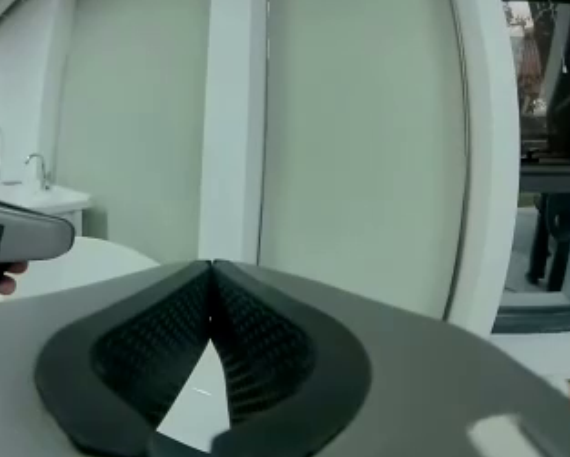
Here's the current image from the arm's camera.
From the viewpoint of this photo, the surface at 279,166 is 1202 millimeters away.
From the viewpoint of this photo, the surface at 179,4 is 1127 millimeters away.
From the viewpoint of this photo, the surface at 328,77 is 1039 millimeters away.
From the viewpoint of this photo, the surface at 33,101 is 1534 millimeters away.
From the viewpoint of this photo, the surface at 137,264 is 1283 millimeters away.
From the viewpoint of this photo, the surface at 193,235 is 1409 millimeters away.
